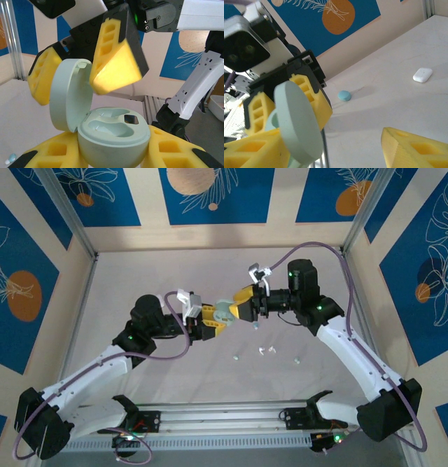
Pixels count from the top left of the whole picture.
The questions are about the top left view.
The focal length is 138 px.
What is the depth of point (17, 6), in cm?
64.1
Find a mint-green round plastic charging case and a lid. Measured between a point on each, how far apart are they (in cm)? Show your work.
Mint-green round plastic charging case: at (112, 140), depth ≈ 5.9 cm
Lid: at (66, 94), depth ≈ 6.1 cm
Difference across the image ≈ 2.8 cm
Depth difference = 6.1 − 5.9 = 0.2 cm
Straight-line distance = √(difference across the image² + depth difference²) = √(2.8² + 0.2²) = 2.8 cm
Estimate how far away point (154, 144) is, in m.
0.065
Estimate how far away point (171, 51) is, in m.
0.652
